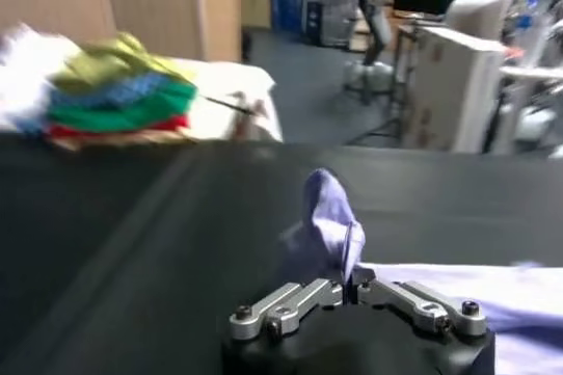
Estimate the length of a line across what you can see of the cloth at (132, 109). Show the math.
Actual size ≈ 24.9 cm
Edges: (63, 125), (194, 95)
Apparent size = √((194 − 63)² + (125 − 95)²) = 134 px
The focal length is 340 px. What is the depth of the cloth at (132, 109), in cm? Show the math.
Distance = focal length × actual size ÷ apparent size = 340 × 24.9 ÷ 134 = 63.2 cm
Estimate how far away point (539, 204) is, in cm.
51.1
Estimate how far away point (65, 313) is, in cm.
30.3
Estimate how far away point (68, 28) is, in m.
1.69
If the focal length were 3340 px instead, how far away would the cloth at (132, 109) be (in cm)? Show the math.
Distance = focal length × actual size ÷ apparent size = 3340 × 24.9 ÷ 134 = 620.6 cm
